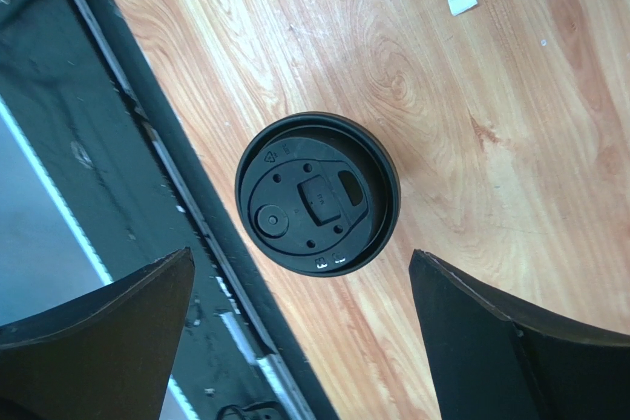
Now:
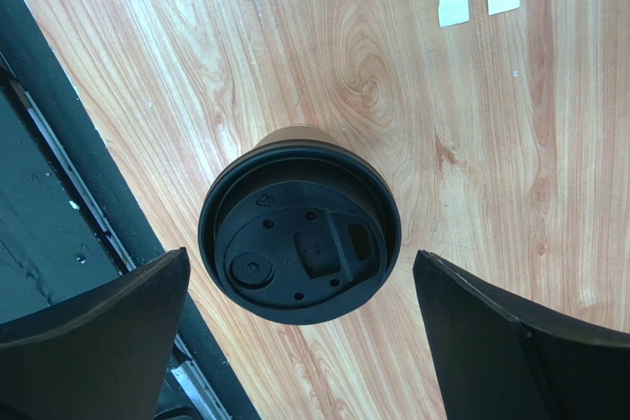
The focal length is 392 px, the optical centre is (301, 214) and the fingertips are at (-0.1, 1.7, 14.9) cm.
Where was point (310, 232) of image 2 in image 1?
[311, 183]
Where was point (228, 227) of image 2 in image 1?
[247, 183]
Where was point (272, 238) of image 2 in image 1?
[282, 190]
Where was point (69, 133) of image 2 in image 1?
[180, 156]
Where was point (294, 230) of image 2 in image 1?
[297, 181]
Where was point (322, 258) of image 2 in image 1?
[326, 208]
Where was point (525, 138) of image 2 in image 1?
[573, 106]
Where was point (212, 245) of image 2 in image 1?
[240, 201]
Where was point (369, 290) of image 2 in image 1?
[369, 236]
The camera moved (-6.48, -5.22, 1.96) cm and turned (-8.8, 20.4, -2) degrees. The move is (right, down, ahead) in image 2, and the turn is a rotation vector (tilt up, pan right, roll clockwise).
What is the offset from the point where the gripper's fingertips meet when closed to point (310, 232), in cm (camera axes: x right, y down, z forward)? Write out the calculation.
Match in image 1: (311, 183)
Lens distortion: small
With the camera's turn undone = (311, 183) rotated by (8.8, -20.4, 2) degrees = (167, 115)
Parallax in x = 167 - 310 = -143 px
Pixels from centre = 167 - 301 = -134 px
Depth = (focal length * move right - pixels from centre * move ahead) / parallax = (392 * (-6.48) - (-134) * 1.96) / (-143) = (-2540.16 - (-262.64)) / (-143) = -2277.52 / (-143) = 15.9 cm
Right of the camera = (x - centre x) * depth / focal length = (310 - 301) * 15.9 / 392 = 0.4 cm
Down from the camera = (y - centre y) * depth / focal length = (232 - 214) * 15.9 / 392 = 0.7 cm
Offset = (right, down, depth) - fingertips = (0.4, 0.7, 15.9) - (-0.1, 1.7, 14.9) = (0.5, -1.0, 1.0) cm
If I closed now, would that point be between the fingertips? maybe
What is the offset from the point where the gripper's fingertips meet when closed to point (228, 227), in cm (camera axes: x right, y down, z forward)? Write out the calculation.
Match in image 1: (247, 183)
Lens distortion: small
With the camera's turn undone = (247, 183) rotated by (8.8, -20.4, 2) degrees = (89, 108)
Parallax in x = 89 - 228 = -139 px
Pixels from centre = 89 - 301 = -212 px
Depth = (focal length * move right - pixels from centre * move ahead) / parallax = (392 * (-6.48) - (-212) * 1.96) / (-139) = (-2540.16 - (-415.52)) / (-139) = -2124.64 / (-139) = 15.3 cm
Right of the camera = (x - centre x) * depth / focal length = (228 - 301) * 15.3 / 392 = -2.8 cm
Down from the camera = (y - centre y) * depth / focal length = (227 - 214) * 15.3 / 392 = 0.5 cm
Offset = (right, down, depth) - fingertips = (-2.8, 0.5, 15.3) - (-0.1, 1.7, 14.9) = (-2.7, -1.2, 0.4) cm
If I closed now, would that point be between the fingertips? maybe
